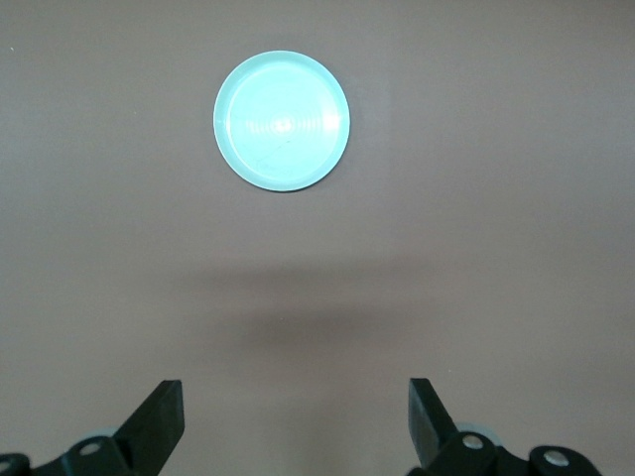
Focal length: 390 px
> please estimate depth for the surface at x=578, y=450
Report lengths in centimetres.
61.1 centimetres
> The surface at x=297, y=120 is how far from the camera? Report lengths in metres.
0.530 metres
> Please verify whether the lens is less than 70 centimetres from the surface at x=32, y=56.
Yes
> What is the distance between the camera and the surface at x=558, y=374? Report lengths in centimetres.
59.4 centimetres
